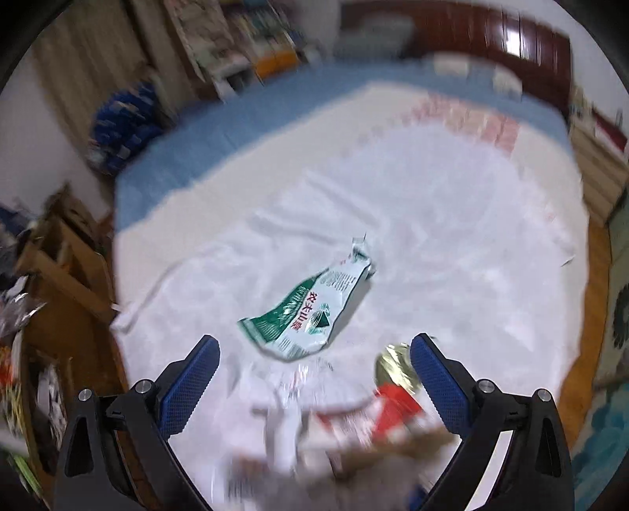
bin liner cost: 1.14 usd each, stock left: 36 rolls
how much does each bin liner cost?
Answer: 1.14 usd
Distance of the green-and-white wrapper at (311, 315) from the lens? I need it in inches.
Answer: 10.8 inches
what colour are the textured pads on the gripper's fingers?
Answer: blue
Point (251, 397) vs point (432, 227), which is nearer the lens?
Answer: Point (251, 397)
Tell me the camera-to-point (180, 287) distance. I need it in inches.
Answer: 13.3 inches
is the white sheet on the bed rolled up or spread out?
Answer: the white sheet is spread out over the bed.
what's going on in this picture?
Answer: a gripper is held over a bed covered with a white sheet, with crumpled wrappers and packaging lying on it, in a cluttered bedroom.
